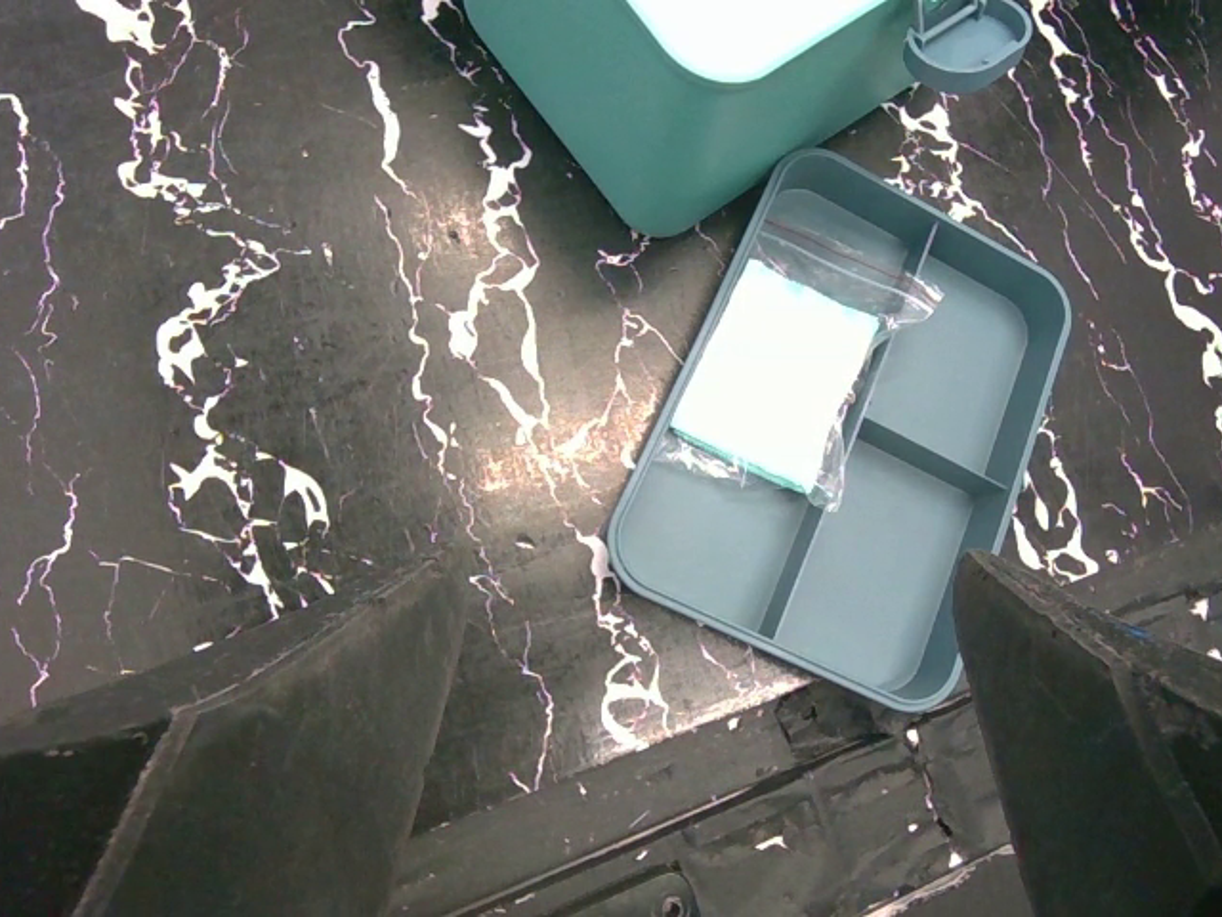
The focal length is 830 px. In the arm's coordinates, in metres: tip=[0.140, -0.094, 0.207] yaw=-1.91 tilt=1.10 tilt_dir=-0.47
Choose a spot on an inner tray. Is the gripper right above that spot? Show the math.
Inner tray: at (821, 583)
Where the gripper would land: (593, 607)
Offset right in the picture ≈ 0.098 m
Offset up in the picture ≈ 0.012 m
Picture right, in the arm's axes = (cos(yaw), sin(yaw)) = (cos(-1.91), sin(-1.91)) = (-0.333, -0.943)
Picture up, in the arm's axes = (-sin(yaw), cos(yaw)) = (0.943, -0.333)
Move = offset right · picture right + offset up · picture up = 0.098 · (-0.333, -0.943) + 0.012 · (0.943, -0.333) = (-0.021, -0.096) m
Goal = tip + move = (0.140, -0.094) + (-0.021, -0.096) = (0.119, -0.190) m
Distance to move = √((-0.021)² + (-0.096)²) = 0.098 m
Lined up (within 0.02 m)? 0.098 ≥ 0.02, so no
